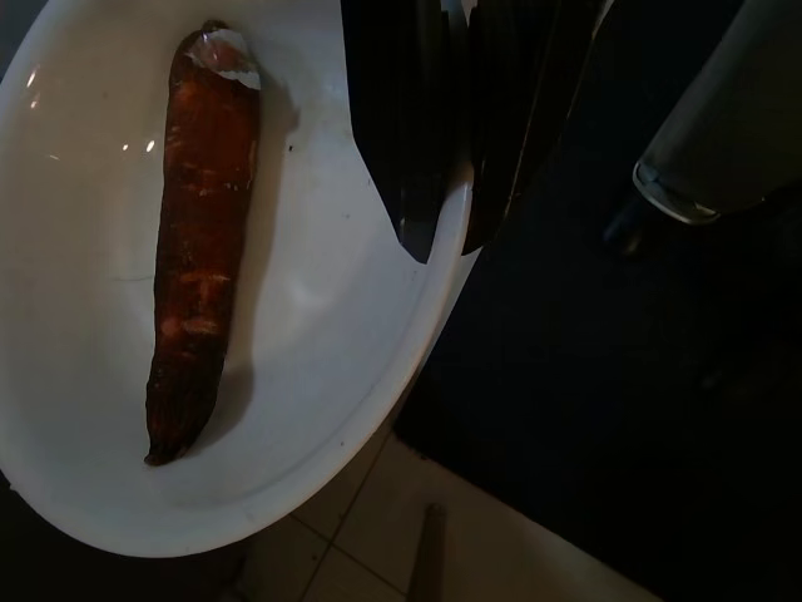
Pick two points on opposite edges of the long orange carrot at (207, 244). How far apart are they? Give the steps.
Real size ~ 2.4 cm
Edges: (158, 241), (243, 247)
Apparent size = sqrt((243 - 158)**2 + (247 - 241)**2) = 85 px
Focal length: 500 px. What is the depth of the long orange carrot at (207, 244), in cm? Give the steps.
Distance from the camera = focal length * real size / apparent size = 500 * 2.4 / 85 = 14.1 cm
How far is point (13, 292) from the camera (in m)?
0.144
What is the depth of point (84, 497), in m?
0.114
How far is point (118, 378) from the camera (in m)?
0.144
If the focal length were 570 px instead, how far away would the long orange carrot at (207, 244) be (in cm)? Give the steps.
Distance from the camera = focal length * real size / apparent size = 570 * 2.4 / 85 = 16.1 cm
